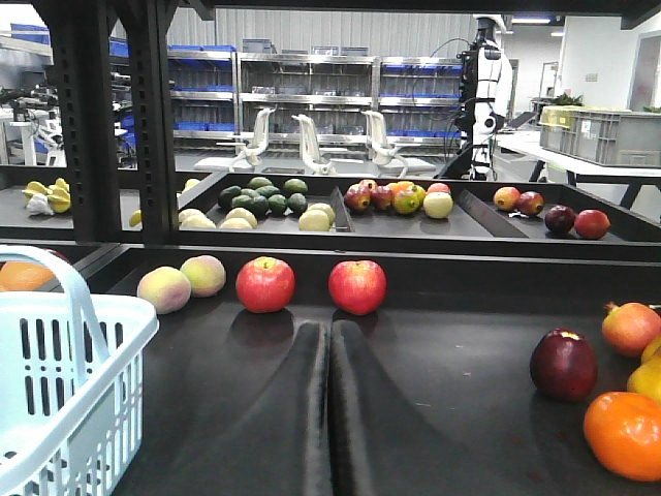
To bring the tool in line with the handle at (76, 291), nudge it left.
